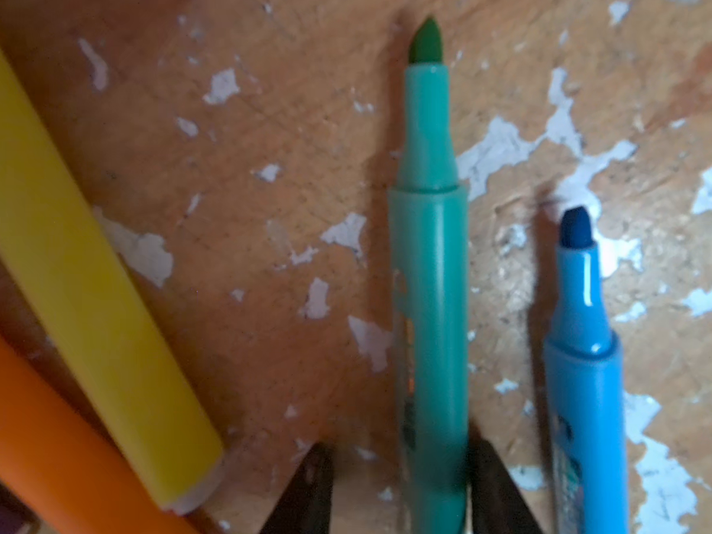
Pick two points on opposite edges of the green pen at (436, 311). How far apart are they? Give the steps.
True size ≈ 1.4 cm
Edge pixels: (393, 311), (466, 311)
Size in pixels = 466 - 393 = 73 px
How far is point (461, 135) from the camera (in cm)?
7.8
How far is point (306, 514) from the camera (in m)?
0.07
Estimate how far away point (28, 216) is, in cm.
7.1
